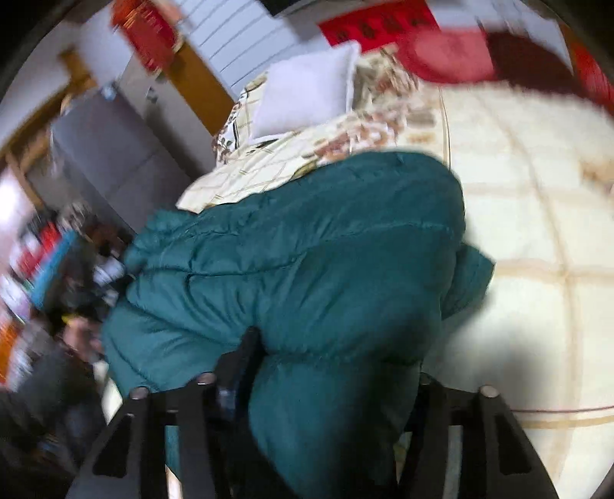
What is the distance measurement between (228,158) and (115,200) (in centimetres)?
73.7

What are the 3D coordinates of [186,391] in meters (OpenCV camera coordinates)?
(-0.042, 0.041, 0.067)

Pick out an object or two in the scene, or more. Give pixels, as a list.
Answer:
- coat (307, 250)

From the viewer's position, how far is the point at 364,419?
2.33 inches

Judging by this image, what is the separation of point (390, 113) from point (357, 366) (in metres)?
0.531

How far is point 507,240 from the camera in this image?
12.9cm

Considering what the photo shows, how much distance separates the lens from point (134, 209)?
106.2 centimetres

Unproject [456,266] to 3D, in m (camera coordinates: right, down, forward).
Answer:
(0.078, -0.004, 0.108)

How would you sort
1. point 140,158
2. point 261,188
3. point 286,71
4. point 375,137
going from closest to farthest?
point 375,137 < point 261,188 < point 286,71 < point 140,158

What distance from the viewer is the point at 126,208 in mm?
1015

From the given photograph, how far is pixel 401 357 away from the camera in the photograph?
0.243 ft

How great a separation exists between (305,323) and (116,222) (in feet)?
4.839

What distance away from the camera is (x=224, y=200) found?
1.605 ft

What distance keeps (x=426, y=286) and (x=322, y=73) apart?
32.11 inches

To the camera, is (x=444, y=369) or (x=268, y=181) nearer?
(x=444, y=369)

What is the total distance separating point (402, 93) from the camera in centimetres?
60.4

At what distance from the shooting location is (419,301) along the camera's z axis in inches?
3.22

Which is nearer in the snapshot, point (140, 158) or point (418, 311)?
point (418, 311)
